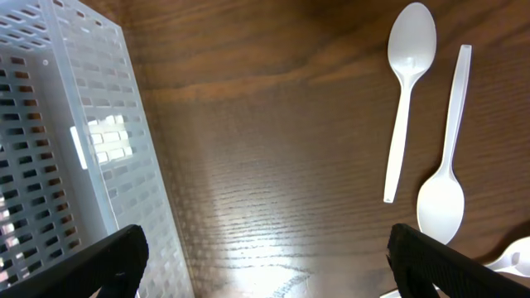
Quick one, camera's view: which side of the spoon located at column 412, row 33 is farther from the gripper, left or right?
right
Would turning the camera right swing it away from or toward the white utensil located at column 440, row 195?
toward
